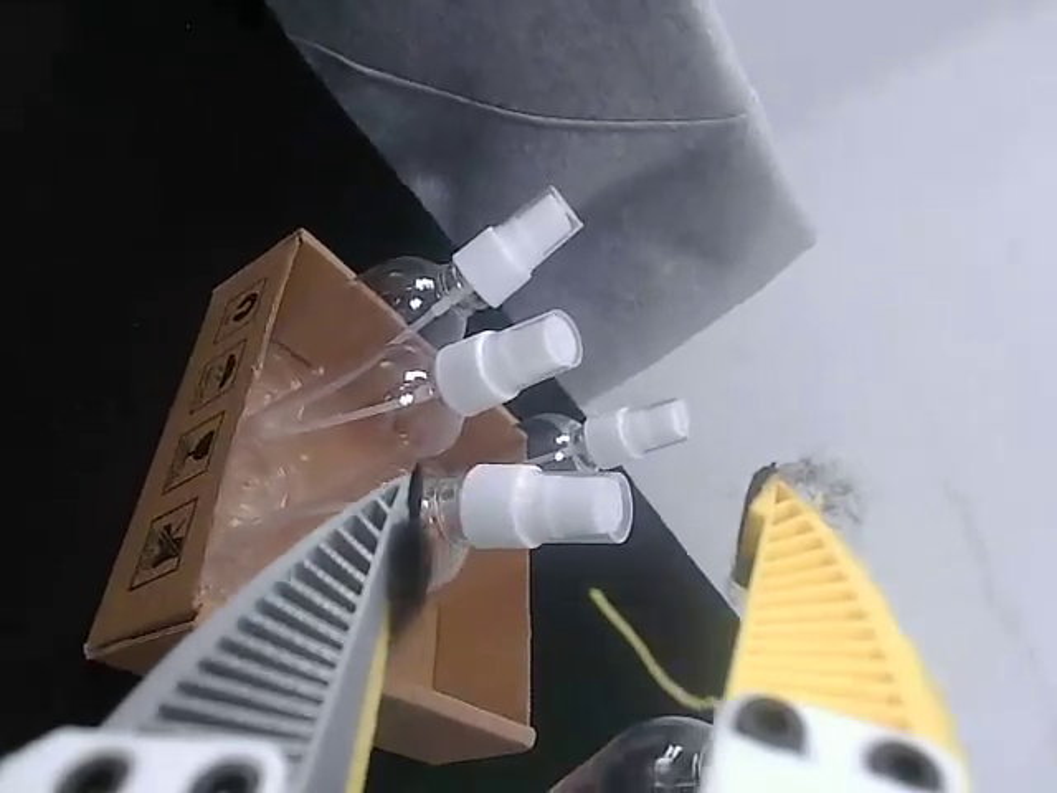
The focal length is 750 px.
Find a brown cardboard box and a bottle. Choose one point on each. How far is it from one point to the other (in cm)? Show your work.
Brown cardboard box: pixel (456, 681), depth ≈ 31.8 cm
Bottle: pixel (564, 445), depth ≈ 31.1 cm
Gap across the image ≈ 11.0 cm
Depth gap = 31.8 − 31.1 = 0.7 cm
Straight-line distance = √(gap across the image² + depth gap²) = √(11.0² + 0.7²) = 11.0 cm
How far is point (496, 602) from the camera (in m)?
0.330
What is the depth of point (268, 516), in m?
0.280
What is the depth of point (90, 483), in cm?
23.1
